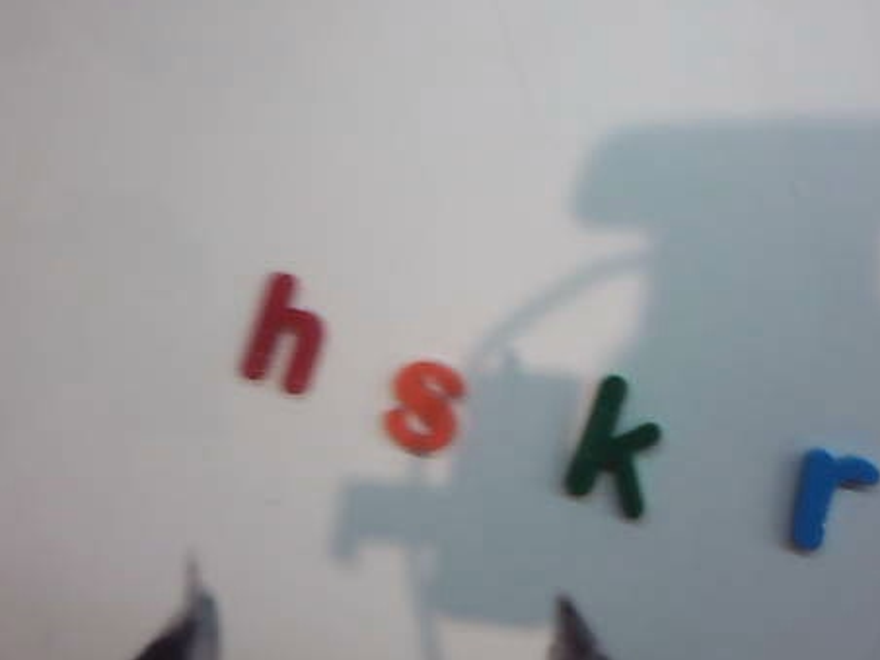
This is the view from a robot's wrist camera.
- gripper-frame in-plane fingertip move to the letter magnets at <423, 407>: 0.2 in left; 3.0 in down
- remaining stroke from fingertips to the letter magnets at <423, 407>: 4.9 in
